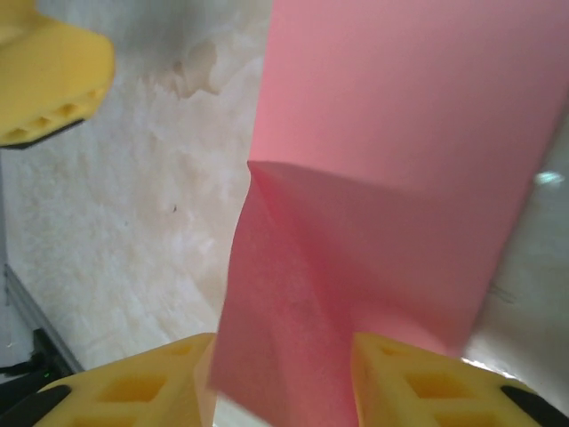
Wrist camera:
Question: Guess how far the spot at (518, 386) is from the lens. Tell me briefly.
Answer: Around 6.3 centimetres.

Question: Are the camera and the spot at (84, 169) separated by more than 40 centimetres? Answer yes or no.
Answer: no

Question: So how far away from us is the spot at (460, 182) in this picture? Tell me briefly.
Answer: Estimated at 10.2 centimetres.

Question: How far into the scene is the spot at (364, 101), counting from the camera? Answer in a sentence.
Answer: It's about 12.0 centimetres away.

Question: Quick one: how much further out is the spot at (6, 334) than the spot at (325, 26)? Tell me briefly.
Answer: Close to 47.0 centimetres.

Question: What's the camera's distance to the spot at (339, 147)? Tell me briefly.
Answer: Roughly 12.8 centimetres from the viewpoint.

Question: What distance separates the spot at (364, 101) from the spot at (339, 147)? Answer in a sentence.
Answer: My estimate is 1.8 centimetres.

